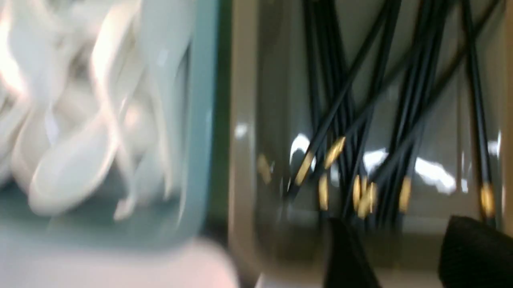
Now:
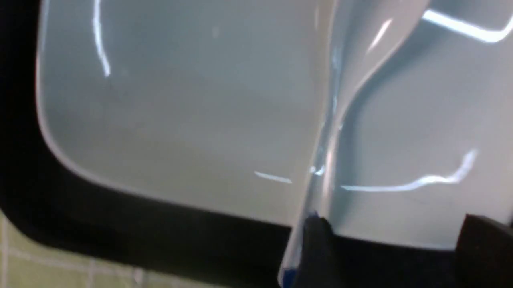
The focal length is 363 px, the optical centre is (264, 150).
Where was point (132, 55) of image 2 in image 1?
out of view
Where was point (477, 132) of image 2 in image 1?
out of view
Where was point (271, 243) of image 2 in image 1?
out of view
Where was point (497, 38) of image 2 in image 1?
out of view
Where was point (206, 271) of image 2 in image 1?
out of view
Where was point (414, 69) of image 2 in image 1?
out of view
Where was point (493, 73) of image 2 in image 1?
out of view
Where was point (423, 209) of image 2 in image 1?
out of view
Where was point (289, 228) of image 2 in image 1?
out of view
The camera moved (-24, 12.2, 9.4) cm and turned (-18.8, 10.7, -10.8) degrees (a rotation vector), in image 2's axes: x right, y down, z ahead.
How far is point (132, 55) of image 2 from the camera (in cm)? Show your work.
In image 1: out of view, so can't triangulate
Depth by eye ~ 19.8 cm
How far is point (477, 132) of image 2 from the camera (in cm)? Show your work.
In image 1: out of view, so can't triangulate
Depth by eye ~ 21.6 cm
